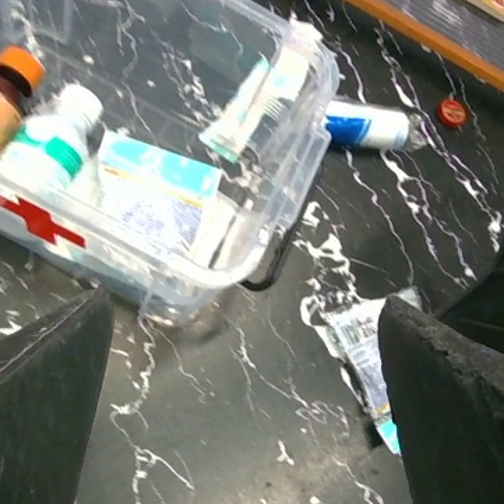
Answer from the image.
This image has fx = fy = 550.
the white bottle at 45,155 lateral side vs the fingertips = left
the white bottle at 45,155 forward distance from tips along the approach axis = 0.162 m
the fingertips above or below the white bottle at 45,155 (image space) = below
